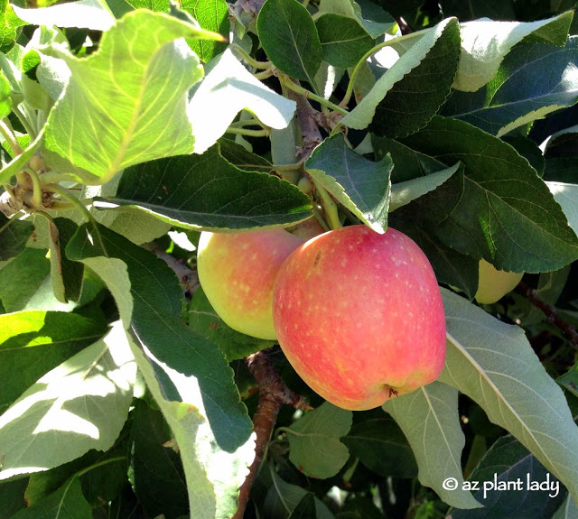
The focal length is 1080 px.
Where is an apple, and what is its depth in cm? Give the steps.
Position in the image: (359, 316)
Edges: (318, 236), (401, 393)
Span in the image = √((401 - 318)² + (393 - 236)²) = 178 px
Real span ≈ 6.4 cm
Distance = focal length × real span / span in the image = 1080 × 6.4 / 178 = 38.8 cm
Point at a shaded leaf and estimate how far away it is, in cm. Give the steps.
Position in the image: (209, 193)
Edges: (97, 202), (309, 204)
Span in the image = √((309 - 97)² + (204 - 202)²) = 212 px
Real span ≈ 7.8 cm
Distance = focal length × real span / span in the image = 1080 × 7.8 / 212 = 39.7 cm
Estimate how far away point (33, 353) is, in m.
0.468
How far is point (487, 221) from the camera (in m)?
0.427
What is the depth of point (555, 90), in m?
0.447
